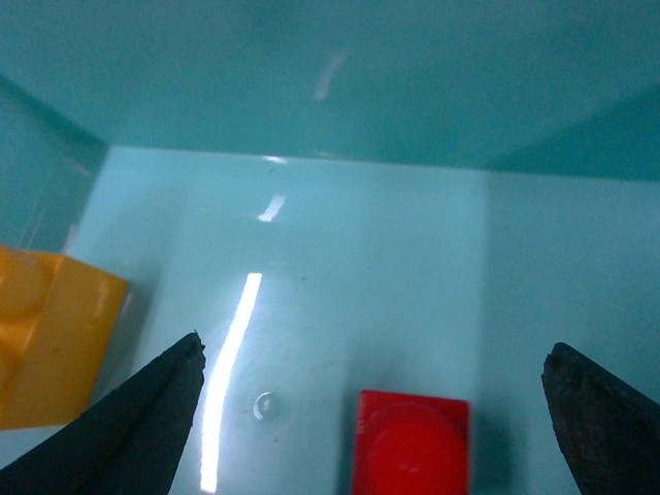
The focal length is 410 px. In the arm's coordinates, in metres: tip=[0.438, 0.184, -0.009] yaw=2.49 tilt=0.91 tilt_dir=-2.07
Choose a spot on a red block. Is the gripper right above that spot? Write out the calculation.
Red block: pixel (411, 442)
Where the gripper would land: (391, 373)
Gap right in the picture: about 0.009 m
Gap up in the picture: about -0.021 m
Picture right, in the arm's axes = (cos(yaw), sin(yaw)) = (cos(2.49), sin(2.49)) = (-0.795, 0.606)
Picture up, in the arm's axes = (-sin(yaw), cos(yaw)) = (-0.606, -0.795)
Move = gap right * picture right + gap up * picture up = 0.009 * (-0.795, 0.606) + (-0.021) * (-0.606, -0.795) = (0.006, 0.022) m
Target = tip + move = (0.438, 0.184) + (0.006, 0.022) = (0.444, 0.206) m
Length of the move = sqrt(0.006^2 + 0.022^2) = 0.023 m
Lined up (within 0.02 m)? 0.023 >= 0.02, so no
